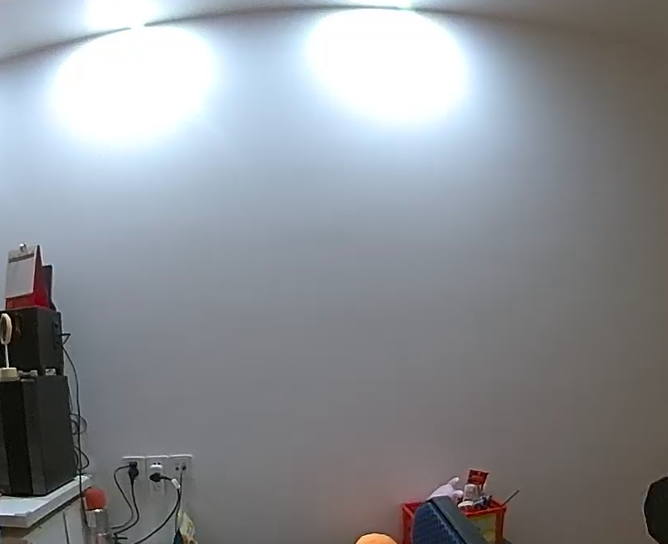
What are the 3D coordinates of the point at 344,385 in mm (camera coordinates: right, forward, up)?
(43, 1676, -380)

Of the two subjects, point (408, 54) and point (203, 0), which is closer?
point (203, 0)

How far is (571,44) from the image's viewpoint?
219.5 centimetres

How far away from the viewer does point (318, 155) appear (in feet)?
6.04

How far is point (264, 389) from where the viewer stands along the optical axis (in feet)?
5.36

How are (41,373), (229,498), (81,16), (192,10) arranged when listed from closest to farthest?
1. (41,373)
2. (229,498)
3. (81,16)
4. (192,10)

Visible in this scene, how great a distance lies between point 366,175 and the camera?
185.1cm

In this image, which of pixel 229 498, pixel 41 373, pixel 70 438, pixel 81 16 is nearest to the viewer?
pixel 41 373

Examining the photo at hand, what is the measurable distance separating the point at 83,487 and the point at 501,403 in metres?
1.51

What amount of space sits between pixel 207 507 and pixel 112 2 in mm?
1999

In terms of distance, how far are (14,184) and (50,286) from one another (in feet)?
1.81

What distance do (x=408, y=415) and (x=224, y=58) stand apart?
1535mm

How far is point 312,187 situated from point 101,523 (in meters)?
1.38

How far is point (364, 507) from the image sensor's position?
1600 millimetres

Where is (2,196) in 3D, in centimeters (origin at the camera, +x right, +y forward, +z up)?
(-127.5, 164.9, 35.2)

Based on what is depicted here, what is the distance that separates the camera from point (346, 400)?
65.60 inches

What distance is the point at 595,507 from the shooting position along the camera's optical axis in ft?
5.68

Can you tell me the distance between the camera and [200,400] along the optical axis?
1.59 meters

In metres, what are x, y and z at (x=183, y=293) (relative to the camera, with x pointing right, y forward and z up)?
(-0.514, 1.661, -0.070)

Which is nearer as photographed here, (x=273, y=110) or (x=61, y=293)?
(x=61, y=293)

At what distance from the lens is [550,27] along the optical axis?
220.0cm

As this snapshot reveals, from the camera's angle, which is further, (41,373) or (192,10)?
(192,10)

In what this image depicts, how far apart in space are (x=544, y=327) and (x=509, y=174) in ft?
2.00
